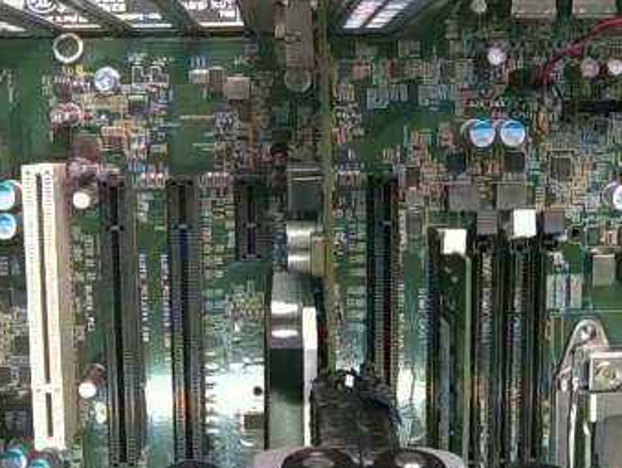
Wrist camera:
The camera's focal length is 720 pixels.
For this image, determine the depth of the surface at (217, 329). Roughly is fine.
23 cm
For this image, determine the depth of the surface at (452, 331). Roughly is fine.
23 cm
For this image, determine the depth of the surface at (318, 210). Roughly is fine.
17 cm
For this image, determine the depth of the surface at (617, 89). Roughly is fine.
23 cm
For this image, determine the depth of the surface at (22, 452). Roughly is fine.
23 cm
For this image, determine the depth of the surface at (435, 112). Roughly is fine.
23 cm
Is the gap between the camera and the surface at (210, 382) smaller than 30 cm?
yep
